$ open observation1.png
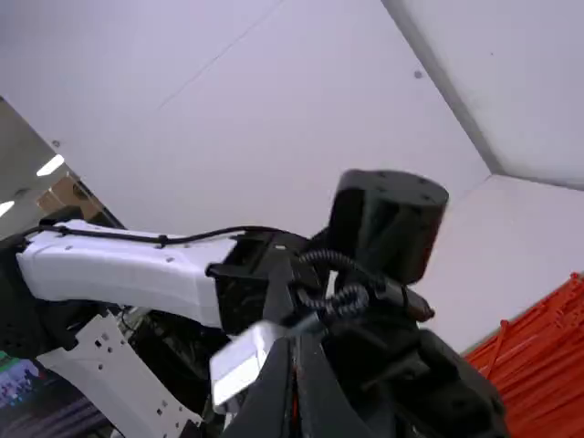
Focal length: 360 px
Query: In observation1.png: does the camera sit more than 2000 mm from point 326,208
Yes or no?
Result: no
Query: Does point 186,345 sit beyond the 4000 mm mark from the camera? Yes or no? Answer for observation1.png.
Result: no
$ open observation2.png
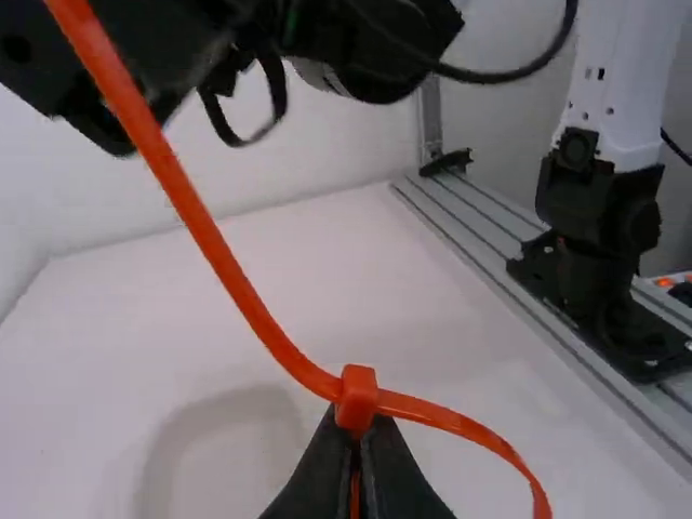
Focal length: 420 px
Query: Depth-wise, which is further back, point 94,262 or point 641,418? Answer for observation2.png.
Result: In terms of distance to the camera, between point 94,262 and point 641,418 the larger belongs to point 94,262.
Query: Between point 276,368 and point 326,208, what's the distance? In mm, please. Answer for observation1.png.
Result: The segment joining point 276,368 and point 326,208 has a length of 791 mm.
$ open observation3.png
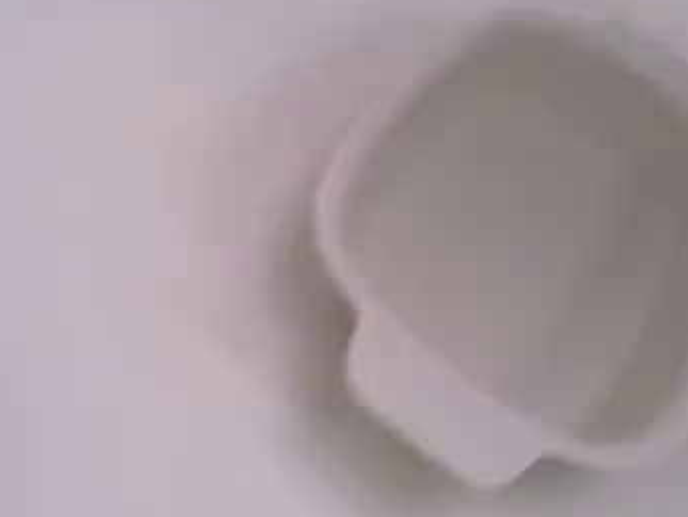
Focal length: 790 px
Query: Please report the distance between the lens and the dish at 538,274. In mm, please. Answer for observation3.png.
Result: From the lens, the dish at 538,274 is about 319 mm away.
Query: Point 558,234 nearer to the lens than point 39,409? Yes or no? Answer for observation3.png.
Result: no
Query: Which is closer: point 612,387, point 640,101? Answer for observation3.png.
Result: Comparing point 612,387 and point 640,101, the smaller distance from the camera belongs to point 612,387.
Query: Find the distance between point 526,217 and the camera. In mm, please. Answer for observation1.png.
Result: The z-distance from the camera to point 526,217 is 657 mm.
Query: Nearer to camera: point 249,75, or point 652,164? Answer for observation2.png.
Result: In the depth comparison of point 249,75 and point 652,164, the closer one is point 652,164.
